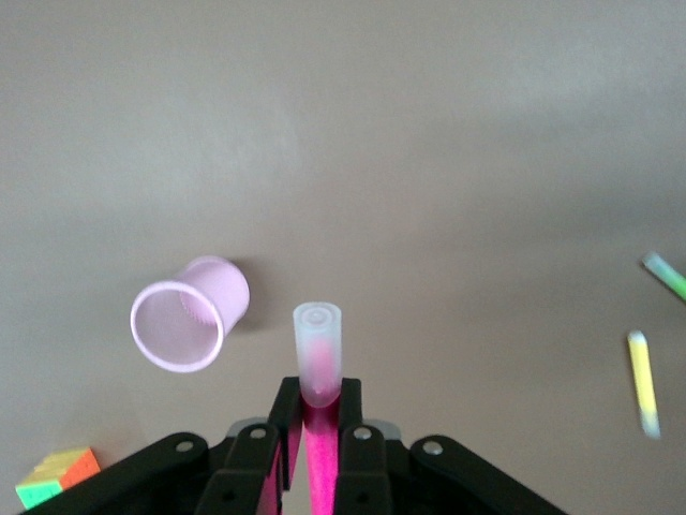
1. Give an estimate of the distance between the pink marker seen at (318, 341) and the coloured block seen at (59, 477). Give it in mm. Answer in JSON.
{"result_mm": 554}
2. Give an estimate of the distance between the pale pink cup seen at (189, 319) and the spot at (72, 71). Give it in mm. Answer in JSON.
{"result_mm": 287}
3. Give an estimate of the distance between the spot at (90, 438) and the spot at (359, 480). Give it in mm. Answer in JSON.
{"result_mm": 606}
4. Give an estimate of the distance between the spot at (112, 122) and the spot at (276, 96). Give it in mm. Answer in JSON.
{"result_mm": 180}
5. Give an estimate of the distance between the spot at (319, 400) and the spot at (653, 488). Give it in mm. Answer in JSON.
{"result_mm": 581}
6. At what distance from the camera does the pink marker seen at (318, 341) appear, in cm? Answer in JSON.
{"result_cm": 14}
